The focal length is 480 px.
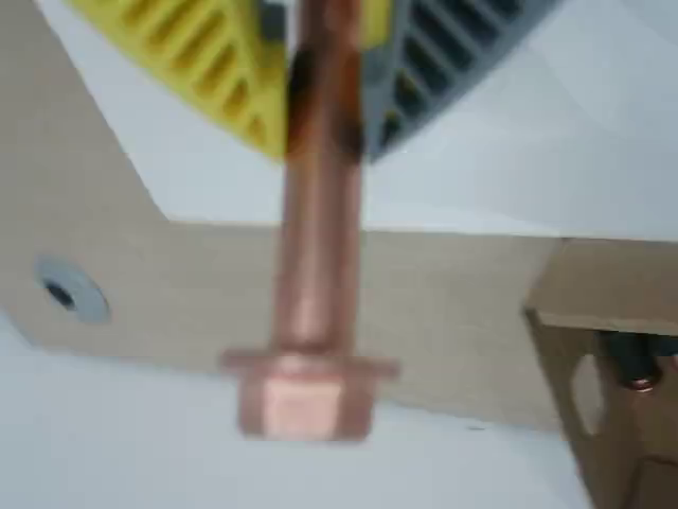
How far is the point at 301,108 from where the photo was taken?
3.67 inches

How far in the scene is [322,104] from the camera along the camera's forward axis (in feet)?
0.300

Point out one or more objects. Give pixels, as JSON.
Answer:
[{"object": "bolt", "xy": [315, 264]}]

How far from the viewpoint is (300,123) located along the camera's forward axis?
3.67 inches

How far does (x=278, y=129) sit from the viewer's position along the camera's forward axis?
3.66 inches

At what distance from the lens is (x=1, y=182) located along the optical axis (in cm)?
31.8
